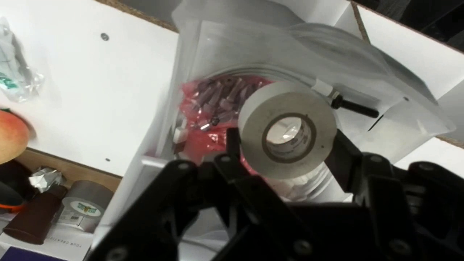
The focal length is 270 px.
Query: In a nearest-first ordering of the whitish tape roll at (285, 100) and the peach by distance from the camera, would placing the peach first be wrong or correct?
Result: Wrong.
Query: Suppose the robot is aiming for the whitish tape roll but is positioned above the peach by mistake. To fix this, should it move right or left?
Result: Right.
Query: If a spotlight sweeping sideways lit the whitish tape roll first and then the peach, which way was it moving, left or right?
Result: Left.
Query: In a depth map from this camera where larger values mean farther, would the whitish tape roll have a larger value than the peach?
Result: No.
